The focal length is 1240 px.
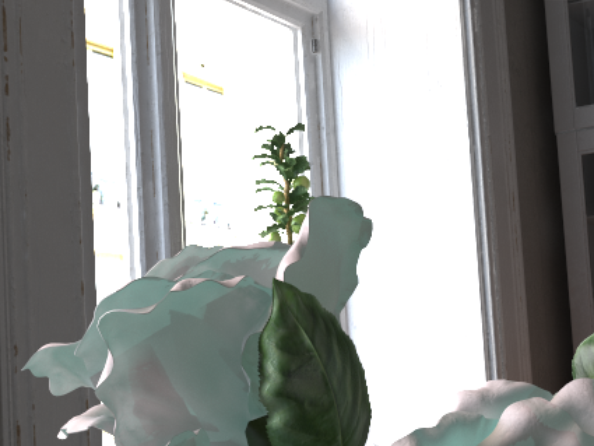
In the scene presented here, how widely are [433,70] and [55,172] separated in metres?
1.52

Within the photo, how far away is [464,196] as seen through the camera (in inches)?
116

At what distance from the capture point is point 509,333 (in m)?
2.95

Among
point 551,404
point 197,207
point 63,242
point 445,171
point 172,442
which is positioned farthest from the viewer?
point 197,207

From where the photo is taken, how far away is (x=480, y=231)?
115 inches

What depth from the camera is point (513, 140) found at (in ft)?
10.2

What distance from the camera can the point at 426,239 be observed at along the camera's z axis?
118 inches

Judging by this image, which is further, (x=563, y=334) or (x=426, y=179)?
(x=563, y=334)

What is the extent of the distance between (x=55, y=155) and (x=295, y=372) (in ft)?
4.69

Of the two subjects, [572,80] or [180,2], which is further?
[180,2]

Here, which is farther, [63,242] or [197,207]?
[197,207]

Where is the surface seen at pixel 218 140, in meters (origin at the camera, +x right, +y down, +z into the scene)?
(-0.56, -0.59, 9.06)

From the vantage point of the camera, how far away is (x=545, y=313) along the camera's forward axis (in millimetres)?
3252

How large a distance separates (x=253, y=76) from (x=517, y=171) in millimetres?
6497

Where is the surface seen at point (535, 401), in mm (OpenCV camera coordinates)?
(49, 36, 248)

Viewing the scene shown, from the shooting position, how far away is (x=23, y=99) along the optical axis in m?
1.65

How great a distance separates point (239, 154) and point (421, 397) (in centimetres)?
642

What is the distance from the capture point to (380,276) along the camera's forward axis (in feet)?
9.98

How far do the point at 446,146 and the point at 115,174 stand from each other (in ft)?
17.3

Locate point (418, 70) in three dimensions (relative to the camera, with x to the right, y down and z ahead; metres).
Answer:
(0.30, -0.37, 3.04)

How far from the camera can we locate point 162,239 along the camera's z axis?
2.52 meters

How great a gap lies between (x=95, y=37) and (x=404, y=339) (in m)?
5.48

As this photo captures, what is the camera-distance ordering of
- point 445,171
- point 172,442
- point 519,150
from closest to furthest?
point 172,442 < point 445,171 < point 519,150
